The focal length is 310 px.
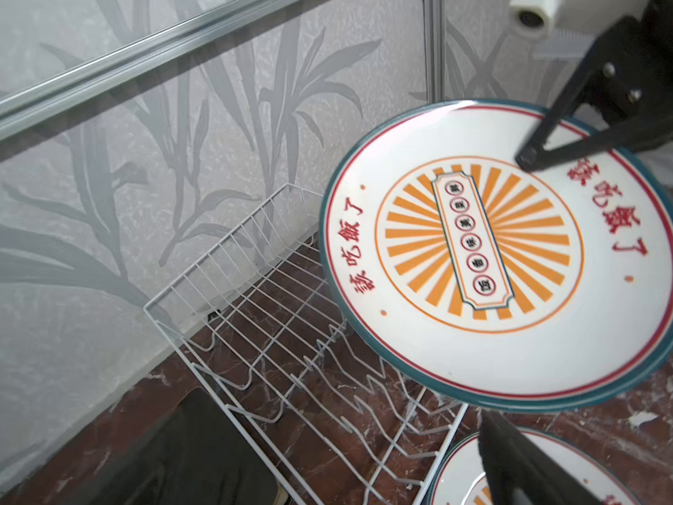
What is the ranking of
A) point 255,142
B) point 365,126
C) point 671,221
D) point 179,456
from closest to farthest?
point 179,456 < point 671,221 < point 255,142 < point 365,126

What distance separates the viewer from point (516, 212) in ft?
0.675

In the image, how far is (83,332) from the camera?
48.8 centimetres

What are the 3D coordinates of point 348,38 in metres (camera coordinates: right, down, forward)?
(0.022, -0.399, 0.618)

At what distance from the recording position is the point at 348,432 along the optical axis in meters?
0.396

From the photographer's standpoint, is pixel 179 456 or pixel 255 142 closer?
pixel 179 456

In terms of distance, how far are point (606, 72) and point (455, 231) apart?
126 mm

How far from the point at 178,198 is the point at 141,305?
19.0cm

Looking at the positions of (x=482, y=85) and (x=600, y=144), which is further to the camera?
(x=482, y=85)

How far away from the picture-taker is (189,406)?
430 millimetres

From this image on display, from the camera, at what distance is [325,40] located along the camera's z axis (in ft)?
1.929

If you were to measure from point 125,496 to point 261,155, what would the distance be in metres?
0.570

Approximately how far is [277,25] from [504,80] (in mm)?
511

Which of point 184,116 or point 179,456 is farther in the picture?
point 184,116

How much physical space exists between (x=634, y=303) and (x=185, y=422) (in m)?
0.482

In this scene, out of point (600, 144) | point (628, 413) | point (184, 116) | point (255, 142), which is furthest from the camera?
point (255, 142)

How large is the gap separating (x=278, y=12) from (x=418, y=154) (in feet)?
1.444

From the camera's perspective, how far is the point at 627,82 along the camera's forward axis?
0.605 feet

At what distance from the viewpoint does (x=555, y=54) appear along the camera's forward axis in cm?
51.0

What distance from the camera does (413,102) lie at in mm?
812

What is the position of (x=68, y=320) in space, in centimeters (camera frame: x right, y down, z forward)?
(-41.6, 9.9, 46.9)

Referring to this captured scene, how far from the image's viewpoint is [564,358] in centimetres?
15.4

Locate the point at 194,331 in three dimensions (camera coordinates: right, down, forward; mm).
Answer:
(-276, 143, 590)
